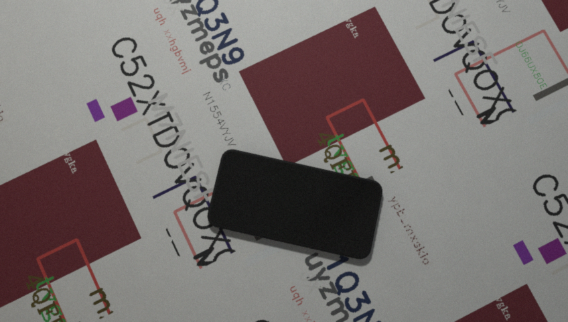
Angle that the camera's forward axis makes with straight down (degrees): 10
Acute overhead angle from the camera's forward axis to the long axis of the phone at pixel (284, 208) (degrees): 79
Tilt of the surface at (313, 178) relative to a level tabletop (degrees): 0
